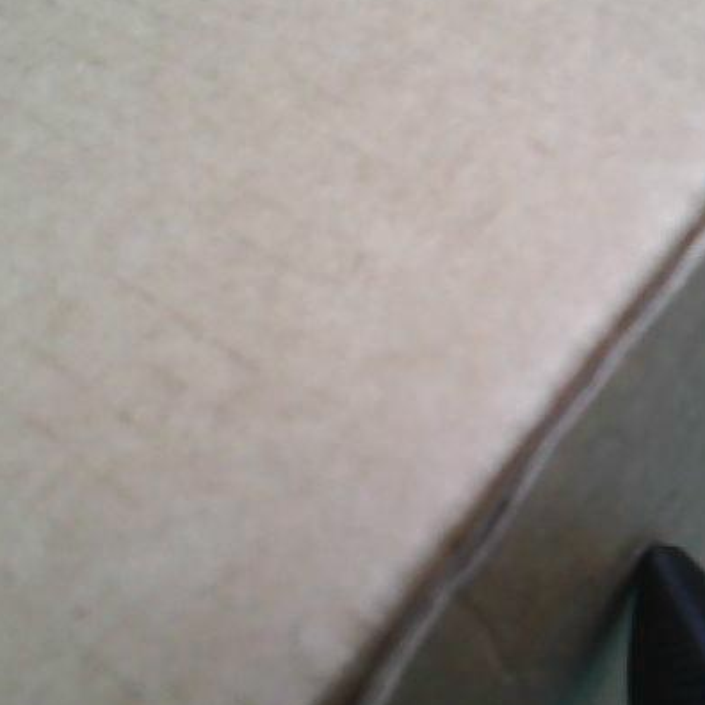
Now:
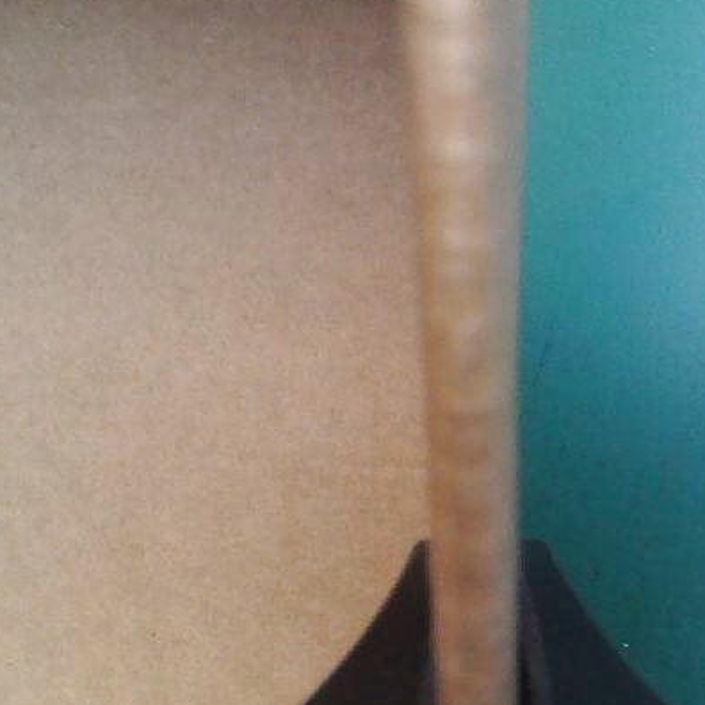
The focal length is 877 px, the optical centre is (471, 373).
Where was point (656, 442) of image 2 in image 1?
hidden
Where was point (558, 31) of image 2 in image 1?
out of view
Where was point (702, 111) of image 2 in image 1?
out of view
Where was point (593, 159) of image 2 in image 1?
out of view
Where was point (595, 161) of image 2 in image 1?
out of view
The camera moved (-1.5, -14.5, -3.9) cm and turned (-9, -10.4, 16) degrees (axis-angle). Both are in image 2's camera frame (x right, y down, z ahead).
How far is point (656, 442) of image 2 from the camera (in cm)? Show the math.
Match in image 1: hidden, so can't triangulate
Depth: about 31.7 cm
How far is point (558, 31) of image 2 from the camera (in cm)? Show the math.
Match in image 1: out of view, so can't triangulate
Depth: about 35.5 cm
